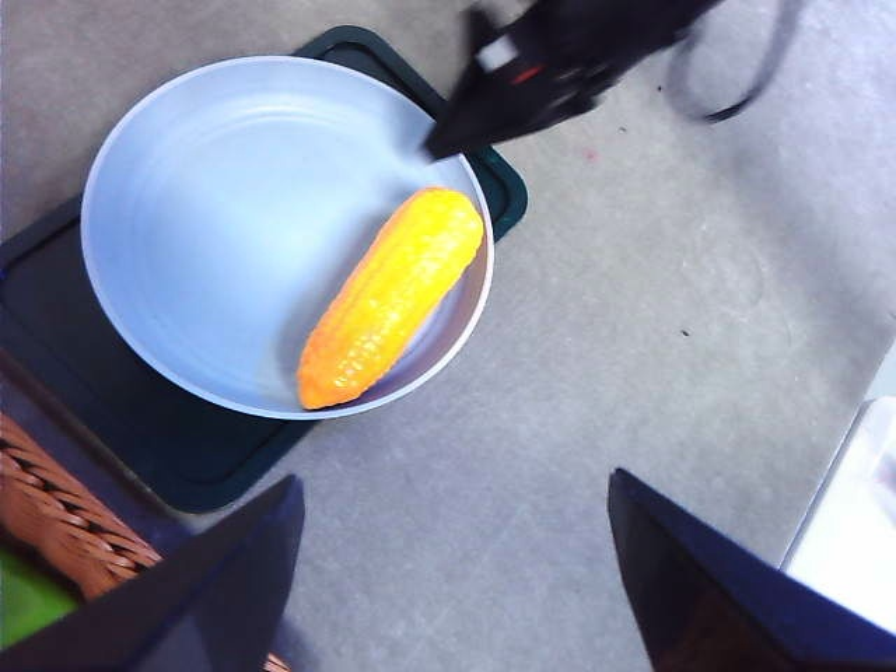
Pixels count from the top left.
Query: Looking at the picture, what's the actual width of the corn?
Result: Approximately 1.7 inches.
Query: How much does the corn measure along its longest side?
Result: Approximately 5.3 inches.
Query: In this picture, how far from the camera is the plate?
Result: Approximately 13.6 inches.
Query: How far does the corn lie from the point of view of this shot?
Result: Approximately 12.2 inches.
